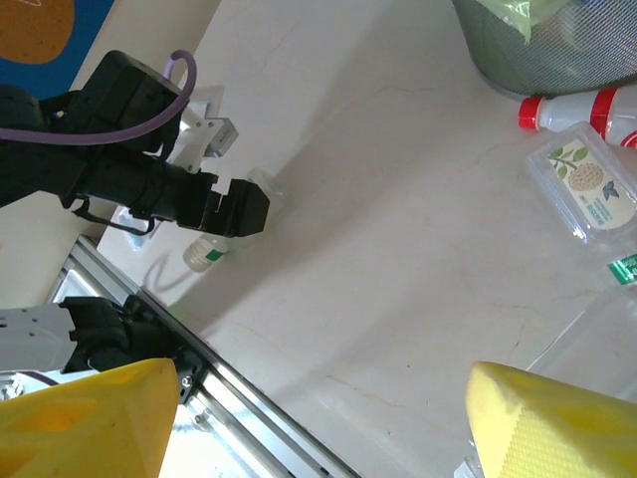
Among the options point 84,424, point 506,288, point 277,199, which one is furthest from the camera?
point 277,199

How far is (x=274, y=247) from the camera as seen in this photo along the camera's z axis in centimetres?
51.8

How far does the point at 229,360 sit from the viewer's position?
1.672ft

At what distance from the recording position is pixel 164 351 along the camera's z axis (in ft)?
1.78

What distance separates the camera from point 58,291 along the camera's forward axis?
733 mm

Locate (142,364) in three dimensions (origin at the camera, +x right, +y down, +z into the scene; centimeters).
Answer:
(-3.9, 2.8, 8.7)

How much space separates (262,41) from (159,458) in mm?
656

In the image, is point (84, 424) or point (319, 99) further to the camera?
point (319, 99)

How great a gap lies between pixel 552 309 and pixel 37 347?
1.676 ft

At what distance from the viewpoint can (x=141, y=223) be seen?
25.94 inches

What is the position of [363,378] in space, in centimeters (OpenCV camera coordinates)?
(5.1, 15.1, 42.1)

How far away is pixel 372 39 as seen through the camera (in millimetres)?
523

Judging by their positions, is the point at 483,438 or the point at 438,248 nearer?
the point at 483,438

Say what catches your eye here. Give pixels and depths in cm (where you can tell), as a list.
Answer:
- square clear bottle (587, 183)
- red-capped bottle (569, 111): 35.2 cm

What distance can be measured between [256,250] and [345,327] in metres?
0.17

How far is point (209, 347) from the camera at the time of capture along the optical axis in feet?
1.74

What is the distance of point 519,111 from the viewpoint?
16.13 inches

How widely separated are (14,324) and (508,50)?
21.40 inches
